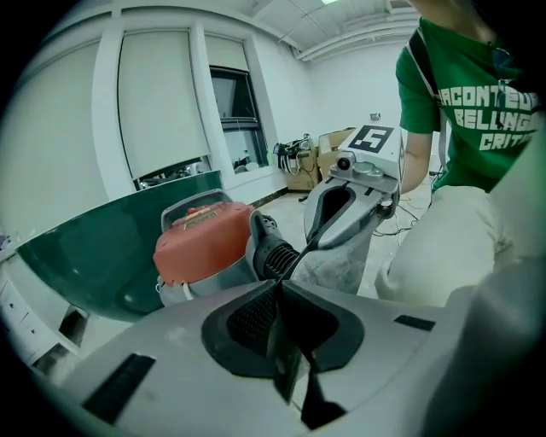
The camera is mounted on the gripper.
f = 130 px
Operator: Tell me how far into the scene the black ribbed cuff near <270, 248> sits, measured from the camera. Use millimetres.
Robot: approx. 161 millimetres
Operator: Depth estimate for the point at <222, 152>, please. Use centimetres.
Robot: approx. 112.6 centimetres
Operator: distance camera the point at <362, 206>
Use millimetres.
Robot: approx. 135 millimetres
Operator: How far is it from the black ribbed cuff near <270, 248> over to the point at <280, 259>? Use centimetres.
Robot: approx. 1.9 centimetres
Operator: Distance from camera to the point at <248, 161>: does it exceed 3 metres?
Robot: no
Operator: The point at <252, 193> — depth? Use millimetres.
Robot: approx. 1462 millimetres
